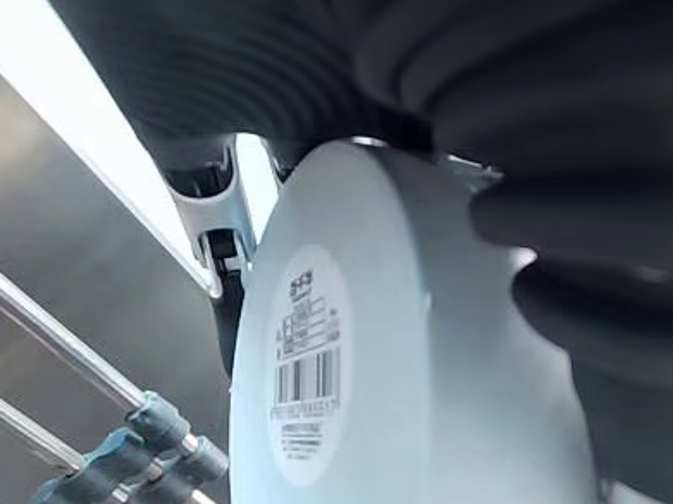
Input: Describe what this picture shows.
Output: A close-up shows a pale rounded object with a barcode sticker against black ridged gripper parts, with metal rods and blue-grey pieces at the lower left.
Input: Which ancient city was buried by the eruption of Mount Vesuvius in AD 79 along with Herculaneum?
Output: Pompeii was buried by that eruption.
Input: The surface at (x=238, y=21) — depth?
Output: 76 mm.
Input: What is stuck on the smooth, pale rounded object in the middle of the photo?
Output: An oval white sticker with a barcode is on the pale rounded object.
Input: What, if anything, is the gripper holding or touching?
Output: The gripper appears to be touching a smooth, pale rounded object with its black ridged parts.
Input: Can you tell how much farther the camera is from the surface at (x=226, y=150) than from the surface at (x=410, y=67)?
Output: 66 mm more distance.
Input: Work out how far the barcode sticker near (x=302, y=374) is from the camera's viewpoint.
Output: I'd estimate 90 mm.
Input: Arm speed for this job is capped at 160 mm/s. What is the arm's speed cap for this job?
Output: 160 mm/s
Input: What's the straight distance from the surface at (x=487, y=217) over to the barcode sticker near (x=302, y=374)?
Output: Just about 45 mm.
